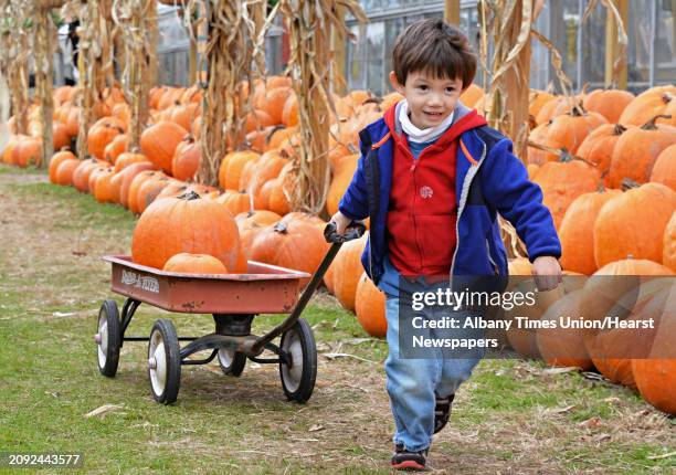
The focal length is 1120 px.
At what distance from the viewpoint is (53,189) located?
13773mm

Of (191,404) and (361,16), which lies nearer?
(191,404)

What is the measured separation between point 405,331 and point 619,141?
11.4 ft

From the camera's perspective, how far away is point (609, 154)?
6.84 metres

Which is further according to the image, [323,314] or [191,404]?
[323,314]

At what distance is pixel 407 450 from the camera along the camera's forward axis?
369 cm

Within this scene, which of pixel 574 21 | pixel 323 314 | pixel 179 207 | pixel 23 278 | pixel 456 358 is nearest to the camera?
pixel 456 358

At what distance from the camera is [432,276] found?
12.0 feet

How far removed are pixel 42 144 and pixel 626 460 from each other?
14.3 meters

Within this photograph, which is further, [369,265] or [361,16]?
[361,16]

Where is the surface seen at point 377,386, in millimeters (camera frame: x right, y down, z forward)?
(175, 664, 5016)

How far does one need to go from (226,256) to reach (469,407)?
1421mm

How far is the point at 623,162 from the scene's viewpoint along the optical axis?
258 inches

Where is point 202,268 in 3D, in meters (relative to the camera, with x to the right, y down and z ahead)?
(-0.59, 0.14, 4.91)

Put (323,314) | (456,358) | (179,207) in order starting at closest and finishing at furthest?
1. (456,358)
2. (179,207)
3. (323,314)

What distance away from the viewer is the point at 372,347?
5.80 metres

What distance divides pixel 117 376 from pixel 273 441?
4.09 ft

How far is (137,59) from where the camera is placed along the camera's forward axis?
499 inches

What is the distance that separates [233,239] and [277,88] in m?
7.53

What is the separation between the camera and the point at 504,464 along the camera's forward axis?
3822mm

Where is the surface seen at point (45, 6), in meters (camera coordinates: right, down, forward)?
(-4.53, -3.59, 17.41)

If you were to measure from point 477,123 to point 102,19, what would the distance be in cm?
1073

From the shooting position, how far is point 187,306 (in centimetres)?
455
